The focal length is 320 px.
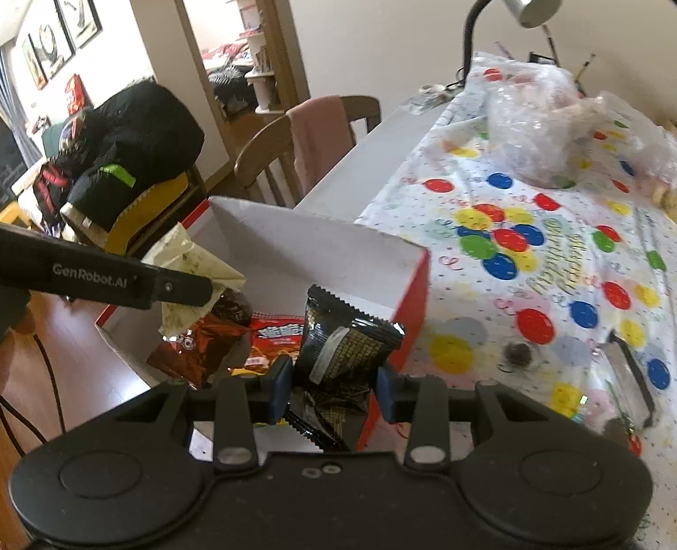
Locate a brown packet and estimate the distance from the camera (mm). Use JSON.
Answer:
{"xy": [198, 346], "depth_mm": 296}

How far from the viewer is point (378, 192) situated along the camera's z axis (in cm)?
51.0

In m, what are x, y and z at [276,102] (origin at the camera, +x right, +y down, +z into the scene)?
(-0.596, -1.684, 2.849)

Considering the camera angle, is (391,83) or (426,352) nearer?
(426,352)

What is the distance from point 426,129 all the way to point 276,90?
264.9 cm

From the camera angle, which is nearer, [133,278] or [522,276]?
[133,278]

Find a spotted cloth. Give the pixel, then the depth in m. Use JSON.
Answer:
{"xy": [538, 258], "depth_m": 0.376}

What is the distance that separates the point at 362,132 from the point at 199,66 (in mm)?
1496

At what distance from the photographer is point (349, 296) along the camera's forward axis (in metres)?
0.38

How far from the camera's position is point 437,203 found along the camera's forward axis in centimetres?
47.3

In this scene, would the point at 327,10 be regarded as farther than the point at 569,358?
Yes

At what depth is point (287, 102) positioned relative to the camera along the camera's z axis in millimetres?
2565

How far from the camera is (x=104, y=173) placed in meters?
1.23

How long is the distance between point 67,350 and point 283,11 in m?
2.82

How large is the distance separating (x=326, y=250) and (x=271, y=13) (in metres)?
2.59

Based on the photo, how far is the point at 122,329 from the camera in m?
0.30

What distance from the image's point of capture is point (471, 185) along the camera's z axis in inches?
19.38

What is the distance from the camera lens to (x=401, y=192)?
0.50 meters

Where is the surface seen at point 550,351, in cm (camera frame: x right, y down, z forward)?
(23.1, 8.1, 29.5)

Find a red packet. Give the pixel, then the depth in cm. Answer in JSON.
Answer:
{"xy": [277, 338], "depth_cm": 31.7}

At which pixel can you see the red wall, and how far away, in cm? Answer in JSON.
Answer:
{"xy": [412, 294], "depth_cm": 26.3}
